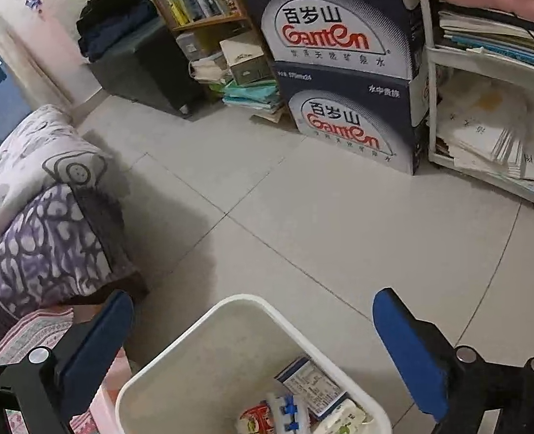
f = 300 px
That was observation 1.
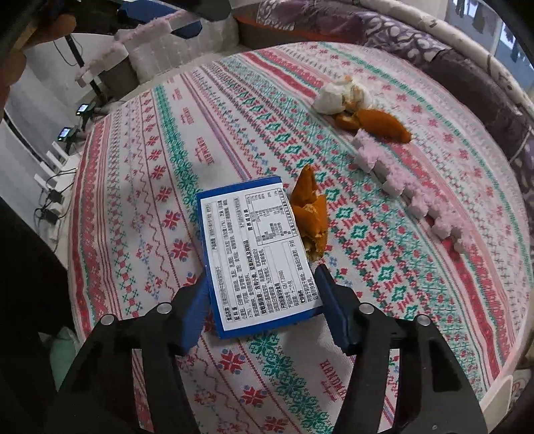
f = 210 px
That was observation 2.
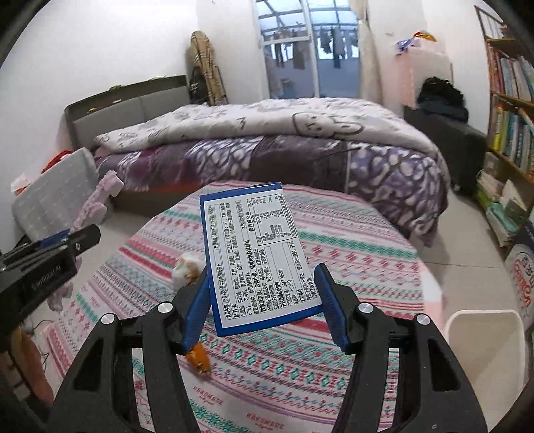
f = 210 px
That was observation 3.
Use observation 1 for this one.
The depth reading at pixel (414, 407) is 36.3 centimeters.
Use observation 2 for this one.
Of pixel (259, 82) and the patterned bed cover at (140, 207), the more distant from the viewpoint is pixel (259, 82).
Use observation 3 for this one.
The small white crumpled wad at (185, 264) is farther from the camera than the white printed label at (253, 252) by 18.0 centimeters.
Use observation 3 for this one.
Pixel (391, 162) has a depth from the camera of 42.6 centimeters.
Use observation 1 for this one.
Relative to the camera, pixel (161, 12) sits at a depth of 83.8 centimeters.
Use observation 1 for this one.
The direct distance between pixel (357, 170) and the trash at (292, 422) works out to 55.6 centimeters.
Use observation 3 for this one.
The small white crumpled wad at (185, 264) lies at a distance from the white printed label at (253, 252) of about 22.0 centimeters.
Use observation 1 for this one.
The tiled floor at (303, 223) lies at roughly 65.6 centimeters from the camera.
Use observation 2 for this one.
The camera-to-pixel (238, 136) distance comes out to 18.3 centimeters.
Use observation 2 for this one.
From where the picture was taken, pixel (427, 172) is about 15.3 centimeters away.
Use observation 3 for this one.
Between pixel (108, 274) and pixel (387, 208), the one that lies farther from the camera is pixel (387, 208).
